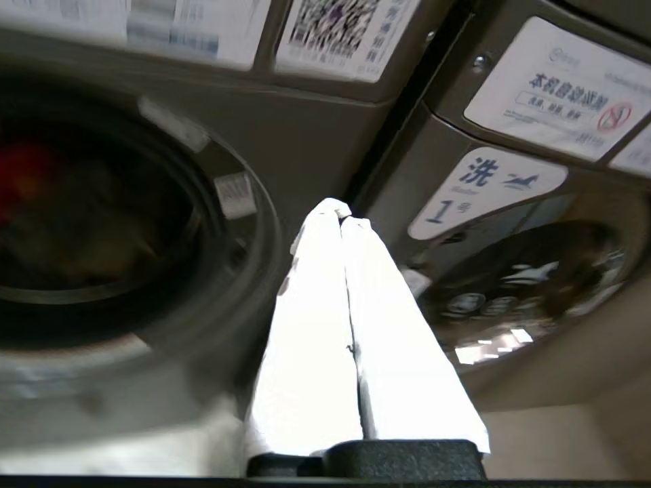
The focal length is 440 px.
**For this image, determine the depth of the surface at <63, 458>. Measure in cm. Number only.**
83.7

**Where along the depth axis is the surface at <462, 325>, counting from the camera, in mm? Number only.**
834

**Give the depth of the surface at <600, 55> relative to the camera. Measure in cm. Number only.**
42.2

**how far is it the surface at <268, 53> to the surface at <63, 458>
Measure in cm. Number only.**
89.6

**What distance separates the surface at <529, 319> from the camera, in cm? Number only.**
90.1

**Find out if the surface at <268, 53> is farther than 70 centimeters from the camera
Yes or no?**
no

